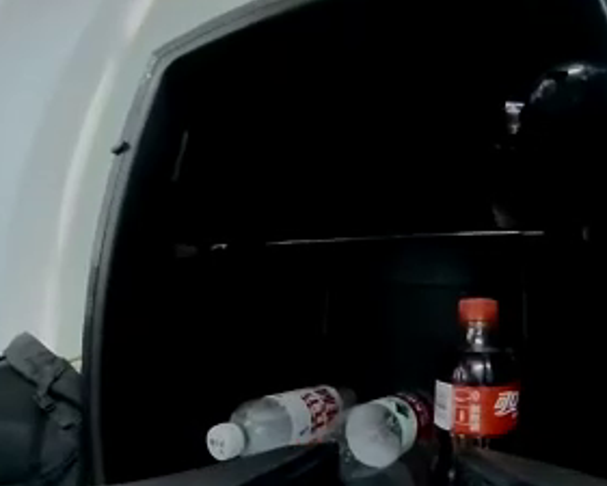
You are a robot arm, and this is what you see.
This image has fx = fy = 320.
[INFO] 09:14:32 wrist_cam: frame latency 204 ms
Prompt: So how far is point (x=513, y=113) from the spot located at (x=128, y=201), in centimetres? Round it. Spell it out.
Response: Twenty-seven centimetres

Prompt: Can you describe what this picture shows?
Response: Several drink bottles, some lying down and one standing, are near the bottom of a dark compartment with a pale surface to its left.

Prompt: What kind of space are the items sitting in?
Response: A dark, open compartment

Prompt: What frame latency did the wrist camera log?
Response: The logged frame latency was 204 ms.

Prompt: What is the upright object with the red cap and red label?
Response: It is a bottle of dark soda.

